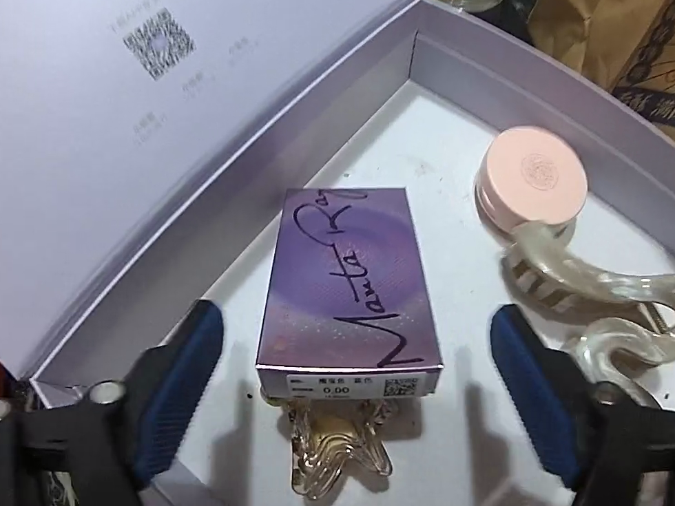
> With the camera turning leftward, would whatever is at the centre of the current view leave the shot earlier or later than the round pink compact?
later
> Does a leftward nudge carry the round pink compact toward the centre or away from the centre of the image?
toward the centre
